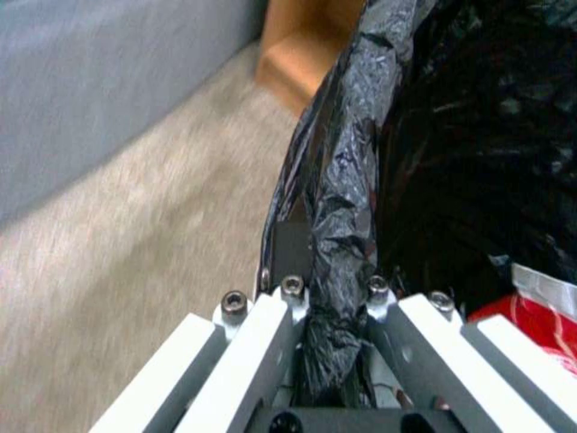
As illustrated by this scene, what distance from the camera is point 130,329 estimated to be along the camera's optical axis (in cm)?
36.2

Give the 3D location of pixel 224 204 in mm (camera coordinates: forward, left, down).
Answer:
(494, 110, -16)

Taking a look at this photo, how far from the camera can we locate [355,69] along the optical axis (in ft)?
0.381

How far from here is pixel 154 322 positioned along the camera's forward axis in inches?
14.80

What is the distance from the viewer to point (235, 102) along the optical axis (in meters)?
0.616

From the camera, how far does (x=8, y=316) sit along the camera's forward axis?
0.324 m

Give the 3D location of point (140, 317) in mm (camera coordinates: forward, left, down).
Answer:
(372, 191, 97)

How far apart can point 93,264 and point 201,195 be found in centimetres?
16.9

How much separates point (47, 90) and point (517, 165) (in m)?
0.464

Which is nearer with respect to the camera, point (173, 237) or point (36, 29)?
point (36, 29)

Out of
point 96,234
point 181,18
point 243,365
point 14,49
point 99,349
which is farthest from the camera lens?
point 181,18

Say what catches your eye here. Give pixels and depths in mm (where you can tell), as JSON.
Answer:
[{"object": "trash bin", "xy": [481, 151], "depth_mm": 203}, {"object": "red packet", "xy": [529, 325]}]

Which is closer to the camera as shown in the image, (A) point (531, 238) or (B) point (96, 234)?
(A) point (531, 238)

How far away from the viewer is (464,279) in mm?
226

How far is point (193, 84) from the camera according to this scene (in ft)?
1.878

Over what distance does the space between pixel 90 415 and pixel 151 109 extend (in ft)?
1.149

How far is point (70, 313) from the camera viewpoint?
0.346 meters

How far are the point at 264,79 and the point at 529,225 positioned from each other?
1.910 feet
